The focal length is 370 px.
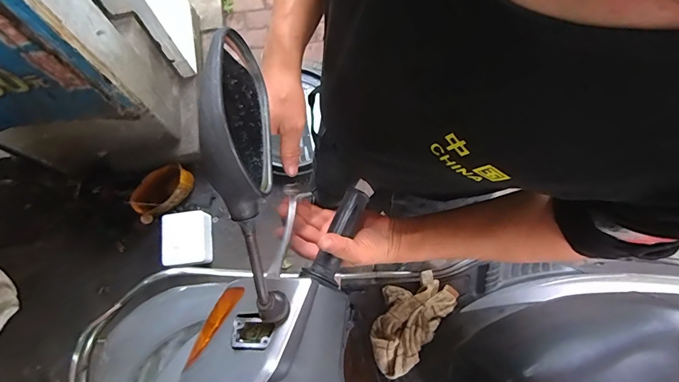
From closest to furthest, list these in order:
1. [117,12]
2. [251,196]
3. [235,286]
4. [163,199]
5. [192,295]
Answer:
[251,196]
[235,286]
[192,295]
[117,12]
[163,199]

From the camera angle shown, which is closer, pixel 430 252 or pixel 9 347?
pixel 430 252

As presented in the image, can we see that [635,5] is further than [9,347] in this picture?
No

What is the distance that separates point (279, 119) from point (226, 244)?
1098 millimetres

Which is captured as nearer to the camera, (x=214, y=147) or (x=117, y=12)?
(x=214, y=147)

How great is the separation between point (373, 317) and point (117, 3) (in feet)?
3.772

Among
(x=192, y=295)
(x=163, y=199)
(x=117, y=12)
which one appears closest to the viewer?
(x=192, y=295)

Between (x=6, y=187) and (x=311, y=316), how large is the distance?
68.81 inches

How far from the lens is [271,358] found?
35.4 centimetres

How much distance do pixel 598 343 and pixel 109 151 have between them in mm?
1523

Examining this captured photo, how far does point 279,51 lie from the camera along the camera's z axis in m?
0.405

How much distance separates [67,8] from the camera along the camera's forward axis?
0.809 m

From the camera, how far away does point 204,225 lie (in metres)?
1.435

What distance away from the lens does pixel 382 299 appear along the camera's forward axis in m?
1.052

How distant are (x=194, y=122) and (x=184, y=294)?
80.8cm

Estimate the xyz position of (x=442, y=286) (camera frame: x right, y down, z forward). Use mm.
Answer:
(277, 255, 1003)

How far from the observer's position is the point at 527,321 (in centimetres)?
70.9

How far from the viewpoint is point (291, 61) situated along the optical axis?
0.406m

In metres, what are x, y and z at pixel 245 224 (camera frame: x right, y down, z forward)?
(-0.076, 0.027, 0.304)

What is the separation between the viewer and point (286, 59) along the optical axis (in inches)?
15.92

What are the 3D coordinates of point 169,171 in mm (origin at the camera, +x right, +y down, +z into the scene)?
(-652, -75, 1435)

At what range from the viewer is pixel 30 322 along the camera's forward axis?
53.65 inches

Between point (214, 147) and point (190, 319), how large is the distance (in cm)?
48.2
